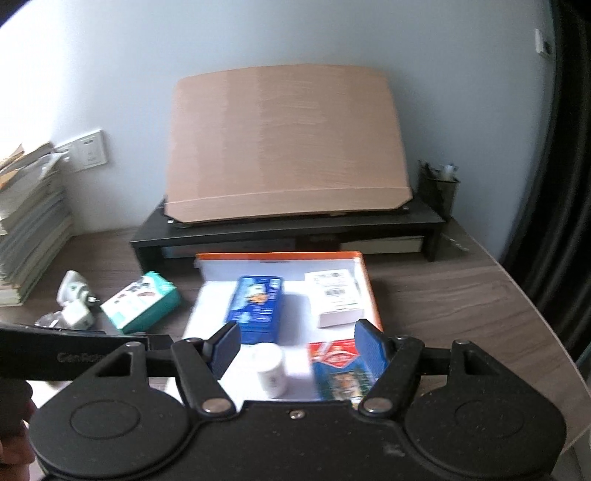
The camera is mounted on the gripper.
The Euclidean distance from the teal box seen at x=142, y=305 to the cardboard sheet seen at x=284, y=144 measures 31.3 centimetres.
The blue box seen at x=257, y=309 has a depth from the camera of 30.9 centimetres.
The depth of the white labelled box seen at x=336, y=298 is 32.9 centimetres.
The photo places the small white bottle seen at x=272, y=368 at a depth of 21.9 centimetres.
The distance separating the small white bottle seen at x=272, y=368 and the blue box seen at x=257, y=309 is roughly 9.9 centimetres.
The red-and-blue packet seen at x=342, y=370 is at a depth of 25.4 centimetres.
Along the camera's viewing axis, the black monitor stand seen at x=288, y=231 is 37.7 centimetres out.
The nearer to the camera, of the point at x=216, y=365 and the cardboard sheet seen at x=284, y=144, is the point at x=216, y=365.
